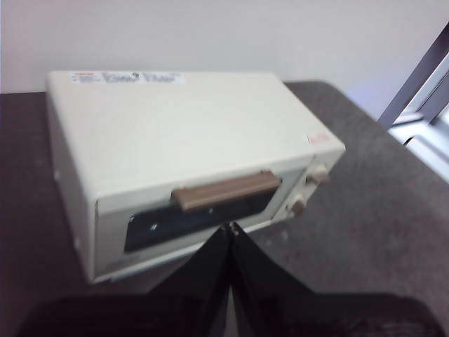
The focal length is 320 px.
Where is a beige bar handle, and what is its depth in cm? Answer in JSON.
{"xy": [226, 190], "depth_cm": 35.8}
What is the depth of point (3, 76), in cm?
61.9
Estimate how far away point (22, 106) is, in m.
0.636
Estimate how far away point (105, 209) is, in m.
0.308
